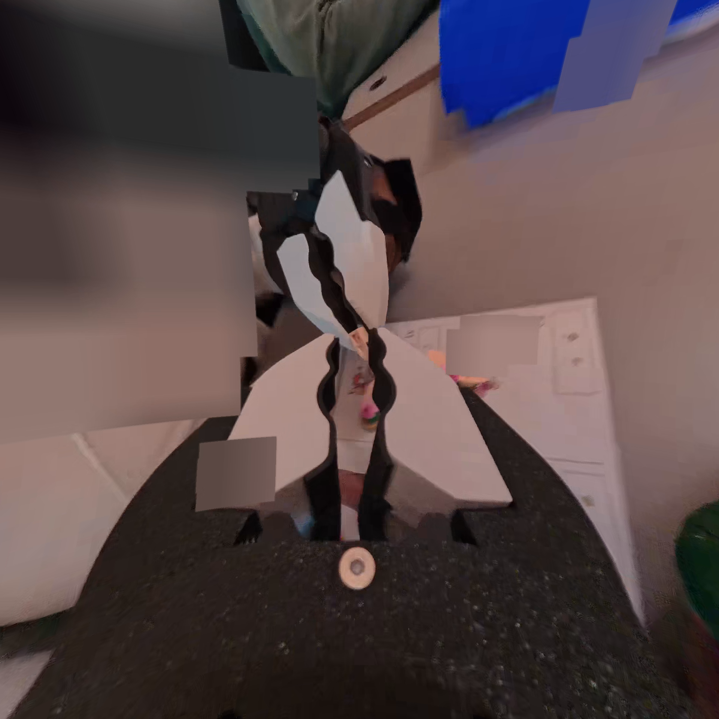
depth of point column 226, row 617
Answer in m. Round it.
It's about 0.04 meters away.
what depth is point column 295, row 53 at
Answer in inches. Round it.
Roughly 21 inches.
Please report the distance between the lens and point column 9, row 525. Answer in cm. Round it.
About 16 centimeters.
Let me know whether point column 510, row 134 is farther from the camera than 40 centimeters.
No
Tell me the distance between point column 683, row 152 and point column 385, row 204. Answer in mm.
Approximately 199 millimeters.
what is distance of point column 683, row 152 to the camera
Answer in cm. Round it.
Looks like 20 centimeters.
